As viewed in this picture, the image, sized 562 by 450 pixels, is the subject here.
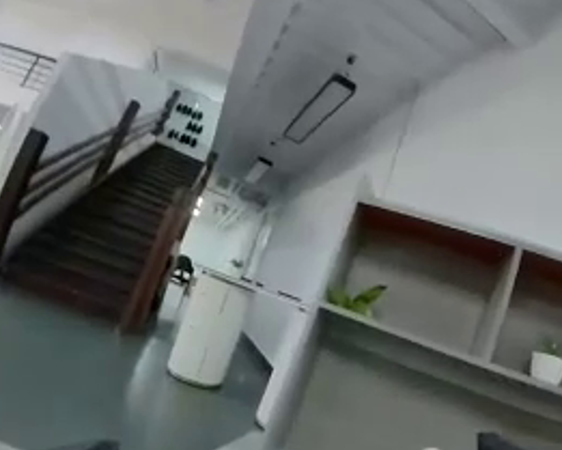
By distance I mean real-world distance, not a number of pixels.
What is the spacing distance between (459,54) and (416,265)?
6.409ft

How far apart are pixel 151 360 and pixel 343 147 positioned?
9.130ft

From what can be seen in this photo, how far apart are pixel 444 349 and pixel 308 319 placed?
243 mm

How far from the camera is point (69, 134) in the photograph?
3064 mm

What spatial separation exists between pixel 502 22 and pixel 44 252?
151.54 inches

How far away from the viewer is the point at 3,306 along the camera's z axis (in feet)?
6.269

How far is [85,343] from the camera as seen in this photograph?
1969 mm

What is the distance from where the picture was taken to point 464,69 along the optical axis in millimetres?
1887

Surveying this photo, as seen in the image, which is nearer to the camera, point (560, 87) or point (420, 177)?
point (560, 87)

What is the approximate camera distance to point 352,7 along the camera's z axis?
6.358 ft

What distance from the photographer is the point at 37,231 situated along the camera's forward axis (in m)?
2.926

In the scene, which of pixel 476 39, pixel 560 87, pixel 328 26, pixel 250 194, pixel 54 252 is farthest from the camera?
pixel 250 194

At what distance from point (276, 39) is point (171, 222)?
163.1 centimetres

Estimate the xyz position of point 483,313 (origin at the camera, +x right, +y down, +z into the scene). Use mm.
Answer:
(404, 164, 560)

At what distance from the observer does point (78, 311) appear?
2.555 m

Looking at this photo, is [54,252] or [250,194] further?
[250,194]

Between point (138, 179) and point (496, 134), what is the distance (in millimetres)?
4270

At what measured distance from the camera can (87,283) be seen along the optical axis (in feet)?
8.986

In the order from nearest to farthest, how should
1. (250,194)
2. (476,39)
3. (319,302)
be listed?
1. (319,302)
2. (476,39)
3. (250,194)

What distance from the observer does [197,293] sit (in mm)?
1967

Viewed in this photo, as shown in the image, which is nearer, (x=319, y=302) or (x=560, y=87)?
(x=319, y=302)

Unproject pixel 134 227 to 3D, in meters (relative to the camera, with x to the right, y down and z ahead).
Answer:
(-1.658, -0.010, 3.567)

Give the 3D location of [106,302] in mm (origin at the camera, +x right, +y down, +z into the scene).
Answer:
(-1550, 638, 2637)
